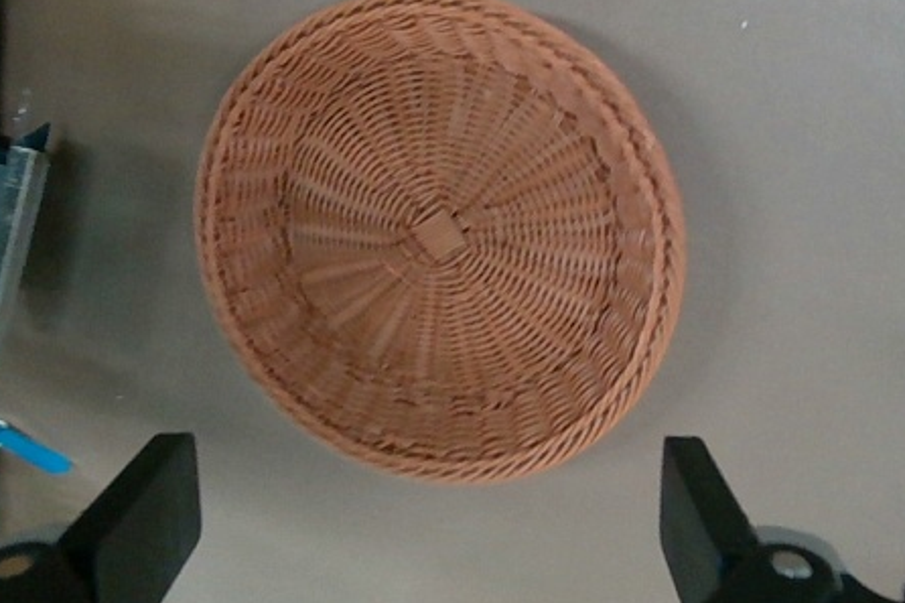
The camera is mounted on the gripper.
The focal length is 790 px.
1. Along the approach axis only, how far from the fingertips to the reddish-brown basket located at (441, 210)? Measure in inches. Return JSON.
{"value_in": 13}
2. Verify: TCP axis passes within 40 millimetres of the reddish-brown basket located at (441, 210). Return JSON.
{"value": true}
